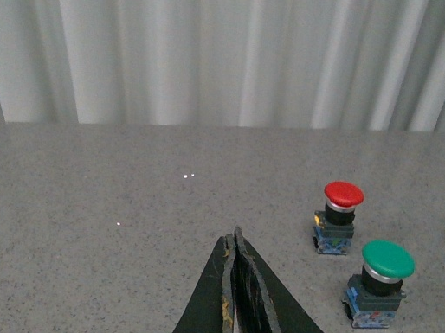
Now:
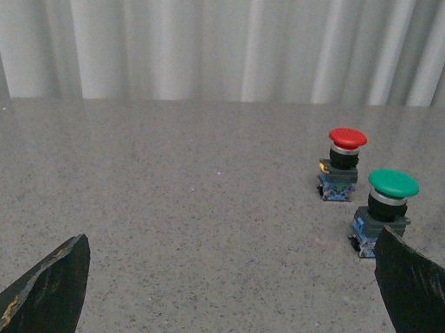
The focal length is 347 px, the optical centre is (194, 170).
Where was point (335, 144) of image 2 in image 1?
[331, 201]
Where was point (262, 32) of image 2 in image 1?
[261, 58]
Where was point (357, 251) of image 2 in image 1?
[351, 320]
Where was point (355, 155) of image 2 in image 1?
[351, 212]
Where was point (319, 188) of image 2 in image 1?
[315, 238]
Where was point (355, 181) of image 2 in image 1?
[351, 235]
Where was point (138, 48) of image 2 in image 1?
[134, 73]
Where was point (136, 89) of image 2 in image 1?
[132, 113]
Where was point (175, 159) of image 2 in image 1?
[168, 201]
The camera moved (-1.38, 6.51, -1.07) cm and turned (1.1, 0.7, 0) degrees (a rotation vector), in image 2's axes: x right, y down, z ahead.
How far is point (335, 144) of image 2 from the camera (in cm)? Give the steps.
Same point in image 1: (331, 201)
Lens distortion: small
Without the rotation = (331, 201) rotated by (-1.1, -0.7, 0) degrees = (326, 208)
Disparity in y = 208 - 144 = 64 px
Pixels from centre = 208 - 170 = 38 px
Depth = (focal length × move down - pixels from centre × move ahead) / disparity = (347 × 6.51 - 38 × (-1.07)) / 64 = (2258.97 - (-40.66)) / 64 = 2299.63 / 64 = 35.9 cm
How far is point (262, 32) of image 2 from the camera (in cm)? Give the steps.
Same point in image 1: (261, 58)
Lens distortion: small
Without the rotation = (261, 58) rotated by (-1.1, -0.7, 0) degrees = (256, 66)
Disparity in y = 66 - 32 = 34 px
Pixels from centre = 66 - 170 = -104 px
Depth = (focal length × move down - pixels from centre × move ahead) / disparity = (347 × 6.51 - (-104) × (-1.07)) / 34 = (2258.97 - 111.28) / 34 = 2147.69 / 34 = 63.2 cm
